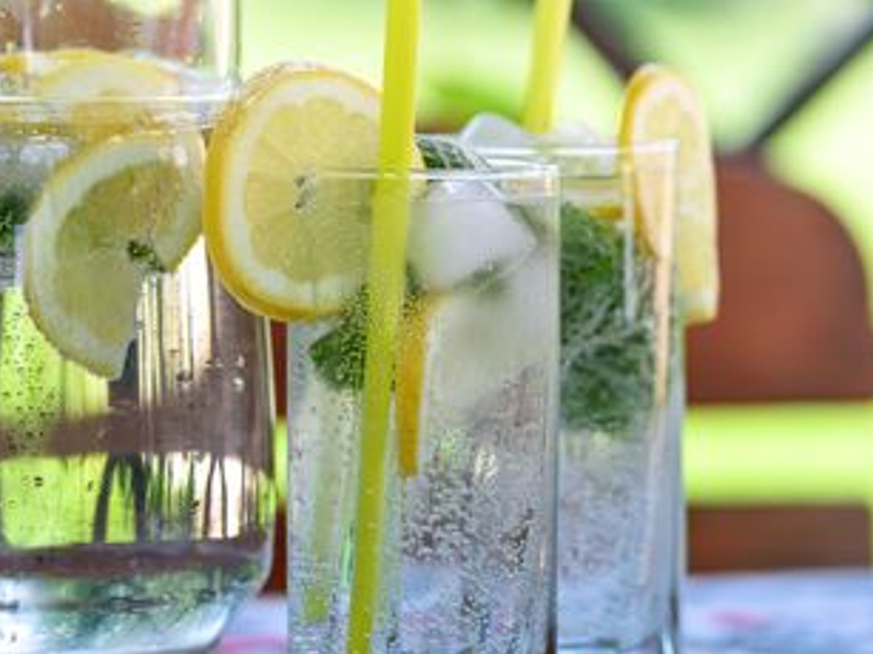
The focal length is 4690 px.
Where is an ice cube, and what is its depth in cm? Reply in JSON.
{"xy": [464, 234], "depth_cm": 111.4}
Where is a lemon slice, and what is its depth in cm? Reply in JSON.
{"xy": [695, 183], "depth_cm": 125.5}
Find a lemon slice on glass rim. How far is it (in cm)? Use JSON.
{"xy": [291, 191], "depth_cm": 112.7}
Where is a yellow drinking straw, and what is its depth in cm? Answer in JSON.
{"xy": [388, 234], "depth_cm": 111.0}
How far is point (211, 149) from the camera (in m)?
1.13
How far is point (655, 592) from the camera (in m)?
1.22
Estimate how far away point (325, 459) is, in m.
1.12
